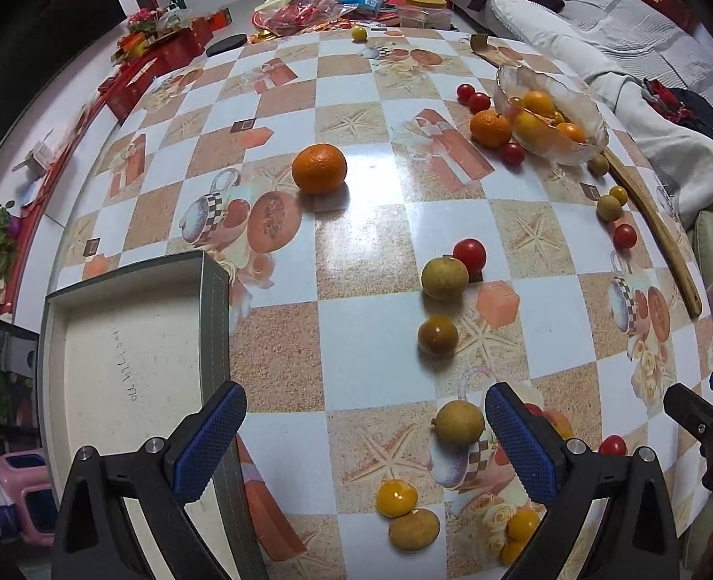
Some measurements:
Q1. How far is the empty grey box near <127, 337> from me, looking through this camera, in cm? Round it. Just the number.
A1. 17

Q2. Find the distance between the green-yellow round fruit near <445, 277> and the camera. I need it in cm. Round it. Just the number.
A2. 15

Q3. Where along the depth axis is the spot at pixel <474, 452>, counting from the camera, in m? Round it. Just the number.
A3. 0.14

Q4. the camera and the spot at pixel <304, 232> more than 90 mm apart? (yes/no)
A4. Yes

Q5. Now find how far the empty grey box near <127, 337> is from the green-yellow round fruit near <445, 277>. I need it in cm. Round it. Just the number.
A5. 23

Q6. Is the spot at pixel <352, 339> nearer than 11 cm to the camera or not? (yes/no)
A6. No

